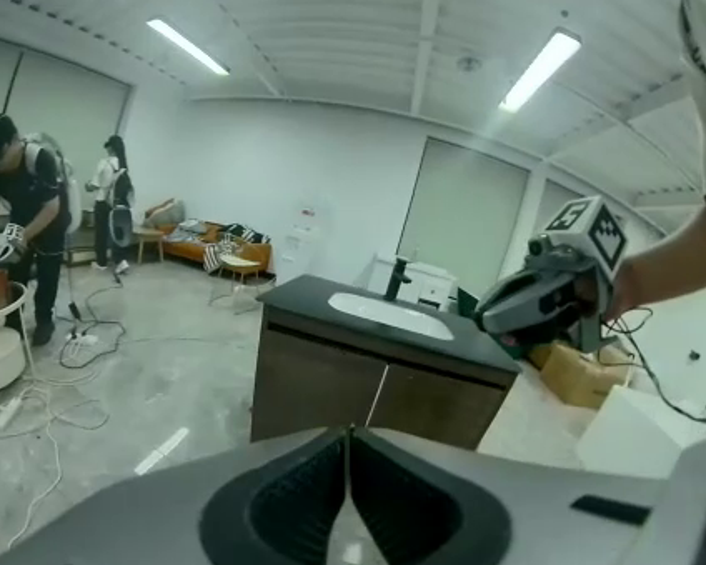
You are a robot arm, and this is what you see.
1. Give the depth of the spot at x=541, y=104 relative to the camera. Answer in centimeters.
~205.0 cm
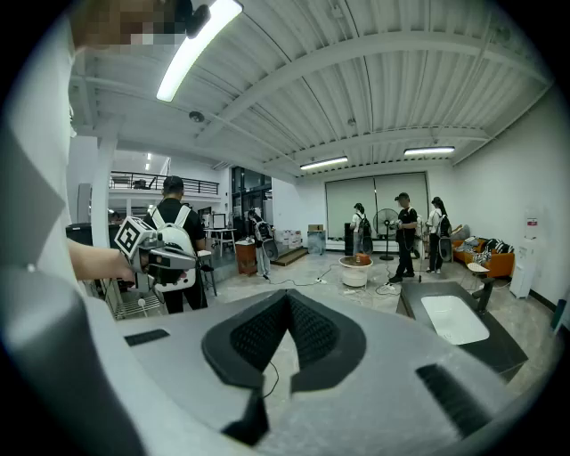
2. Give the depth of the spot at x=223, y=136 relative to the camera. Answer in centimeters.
~229.6 cm
